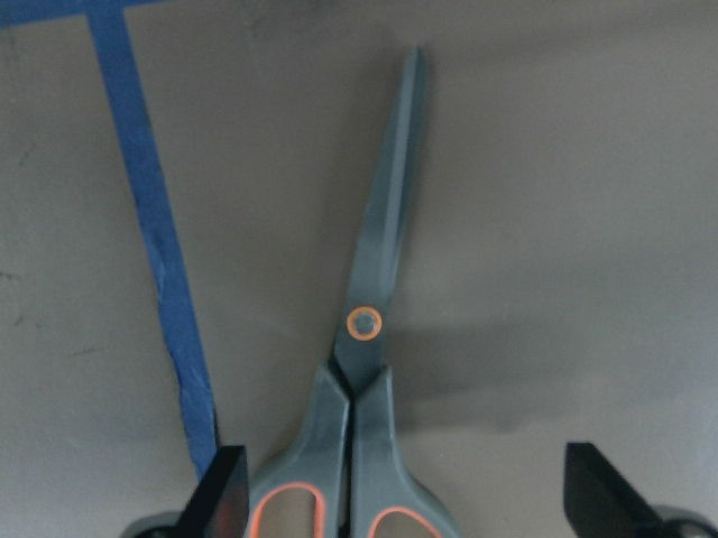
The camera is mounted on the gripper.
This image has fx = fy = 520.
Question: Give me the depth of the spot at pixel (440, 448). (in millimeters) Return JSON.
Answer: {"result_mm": 179}

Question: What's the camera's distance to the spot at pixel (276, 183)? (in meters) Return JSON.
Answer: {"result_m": 0.157}

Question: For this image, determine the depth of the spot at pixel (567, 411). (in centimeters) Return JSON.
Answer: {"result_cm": 18.0}

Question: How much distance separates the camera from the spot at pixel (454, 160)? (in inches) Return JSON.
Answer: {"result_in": 6.3}

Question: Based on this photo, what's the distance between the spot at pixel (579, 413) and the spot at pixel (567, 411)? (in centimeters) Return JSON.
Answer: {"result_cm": 0.5}

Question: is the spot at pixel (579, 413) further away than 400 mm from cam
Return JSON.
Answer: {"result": false}

